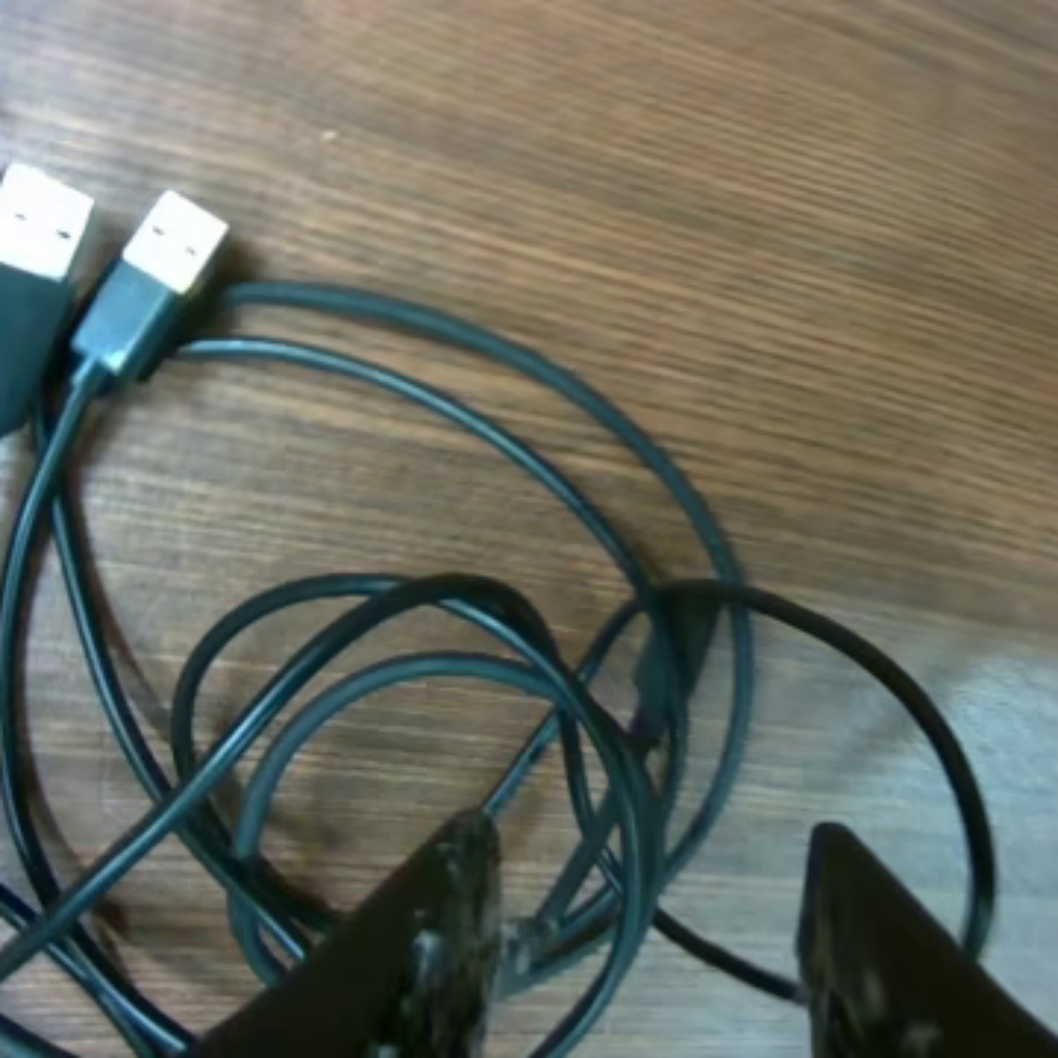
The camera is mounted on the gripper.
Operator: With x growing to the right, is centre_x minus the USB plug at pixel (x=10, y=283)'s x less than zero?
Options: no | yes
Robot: no
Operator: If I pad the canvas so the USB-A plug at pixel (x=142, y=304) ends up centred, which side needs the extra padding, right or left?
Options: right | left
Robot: left
